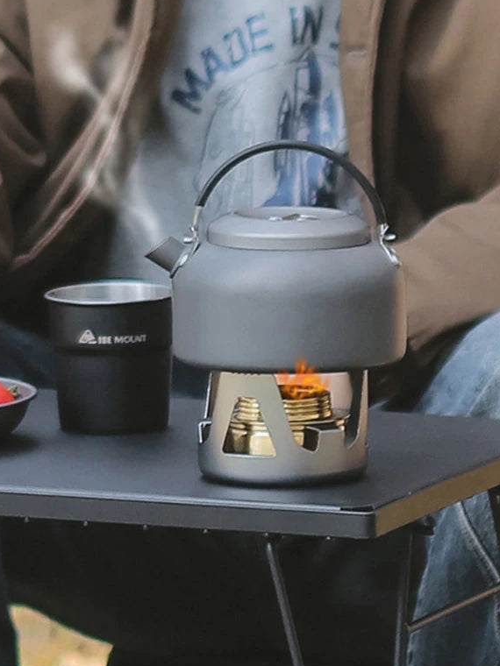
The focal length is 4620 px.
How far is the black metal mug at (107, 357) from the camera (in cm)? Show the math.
Opposite edges: (107, 281), (107, 435)
Real size ≈ 9.7 cm
Size in the image = 435 - 281 = 154 px
Depth = focal length · real size / size in the image = 4620 · 9.7 / 154 = 291.0 cm
